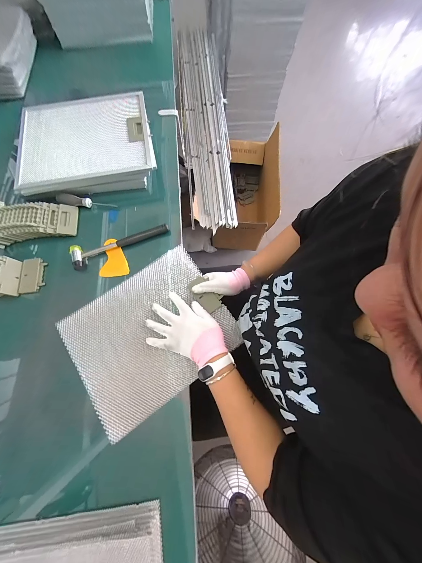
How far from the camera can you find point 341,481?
0.651ft

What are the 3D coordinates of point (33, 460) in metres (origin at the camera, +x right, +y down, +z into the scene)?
(-0.597, 0.601, 0.647)

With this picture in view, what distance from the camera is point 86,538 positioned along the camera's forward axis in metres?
0.310

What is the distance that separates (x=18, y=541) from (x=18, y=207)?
0.653m

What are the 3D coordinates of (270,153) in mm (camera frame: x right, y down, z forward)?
(329, -708, 1070)

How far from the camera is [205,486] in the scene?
749 millimetres

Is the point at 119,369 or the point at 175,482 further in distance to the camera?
the point at 175,482

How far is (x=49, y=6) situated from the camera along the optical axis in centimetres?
63.4

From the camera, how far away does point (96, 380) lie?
39.0 centimetres

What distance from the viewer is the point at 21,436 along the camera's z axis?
2.233ft

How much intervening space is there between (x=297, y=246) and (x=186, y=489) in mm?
907

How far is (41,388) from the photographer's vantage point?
81.0cm

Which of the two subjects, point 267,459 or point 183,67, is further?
point 183,67

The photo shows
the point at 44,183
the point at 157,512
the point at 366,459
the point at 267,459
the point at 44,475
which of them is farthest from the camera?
the point at 44,475

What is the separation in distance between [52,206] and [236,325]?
0.551 metres

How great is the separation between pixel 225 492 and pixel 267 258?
0.896 meters

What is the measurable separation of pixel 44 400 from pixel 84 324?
0.671 metres

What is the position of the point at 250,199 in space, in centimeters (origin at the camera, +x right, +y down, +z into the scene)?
(23.6, -49.5, 116.3)

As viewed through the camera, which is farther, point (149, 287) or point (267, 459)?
point (149, 287)

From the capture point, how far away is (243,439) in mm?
326

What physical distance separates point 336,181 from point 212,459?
273.3cm

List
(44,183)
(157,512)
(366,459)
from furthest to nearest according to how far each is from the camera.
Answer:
(44,183) → (157,512) → (366,459)

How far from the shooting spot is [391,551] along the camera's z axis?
16.0 centimetres
